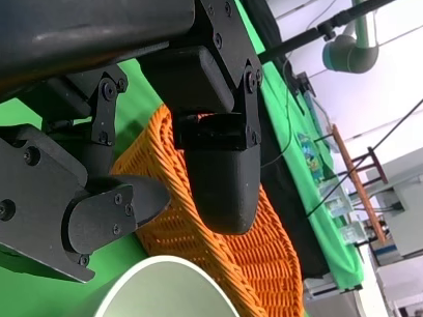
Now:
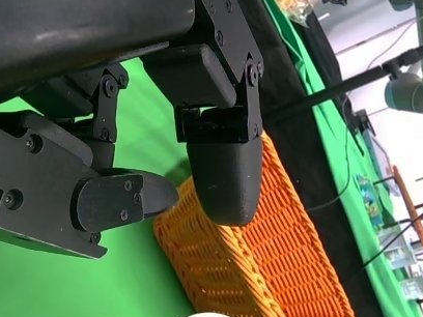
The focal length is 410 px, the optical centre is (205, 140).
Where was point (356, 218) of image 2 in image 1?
[298, 173]
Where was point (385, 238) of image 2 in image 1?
[325, 190]
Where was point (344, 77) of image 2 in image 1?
[283, 39]
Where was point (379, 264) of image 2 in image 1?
[321, 214]
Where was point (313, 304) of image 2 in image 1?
[260, 248]
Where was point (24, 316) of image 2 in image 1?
out of view
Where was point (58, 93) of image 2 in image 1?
on the gripper
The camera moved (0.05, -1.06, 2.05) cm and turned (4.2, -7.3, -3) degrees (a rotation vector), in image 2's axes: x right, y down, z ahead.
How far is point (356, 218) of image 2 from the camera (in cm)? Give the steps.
Same point in image 1: (298, 173)
Lens distortion: small
Without the rotation = (298, 173) rotated by (-4.2, 7.3, 3) degrees = (353, 212)
Parallax in y = 212 - 218 = -6 px, too small to triangulate
Depth: about 90.3 cm
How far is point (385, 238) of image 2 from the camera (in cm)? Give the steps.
Same point in image 1: (325, 190)
Lens distortion: small
Without the rotation = (325, 190) rotated by (-4.2, 7.3, 3) degrees = (382, 232)
Parallax in y = 232 - 238 = -6 px, too small to triangulate
Depth: about 92.7 cm
